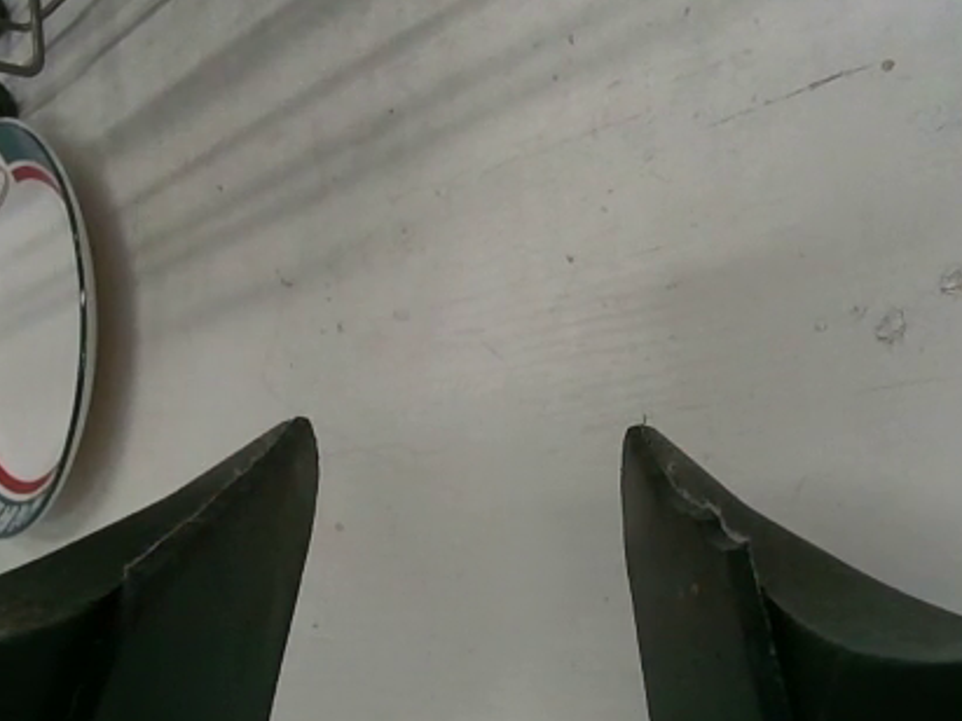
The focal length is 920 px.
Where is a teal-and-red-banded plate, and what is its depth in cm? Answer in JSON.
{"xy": [3, 275], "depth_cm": 47.0}
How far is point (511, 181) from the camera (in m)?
0.257
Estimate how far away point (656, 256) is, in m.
0.227
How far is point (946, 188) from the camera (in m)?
0.183
